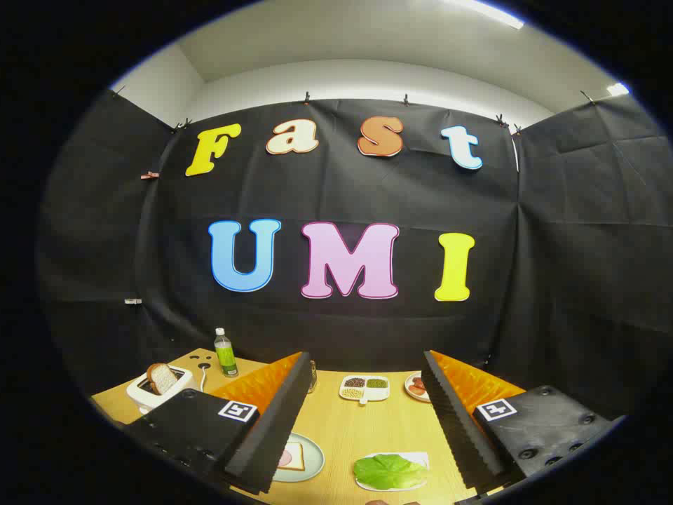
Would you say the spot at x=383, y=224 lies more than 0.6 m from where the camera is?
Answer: yes
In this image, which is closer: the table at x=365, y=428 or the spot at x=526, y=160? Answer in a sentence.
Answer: I'd say the table at x=365, y=428.
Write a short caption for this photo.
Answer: A two-jawed gripper hovers over a table of food in front of a black curtain with colourful lettering.
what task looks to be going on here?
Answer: Probably making a sandwich
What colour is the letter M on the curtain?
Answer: The M is light purple-pink.
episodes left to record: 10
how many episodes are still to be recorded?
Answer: 10 episodes
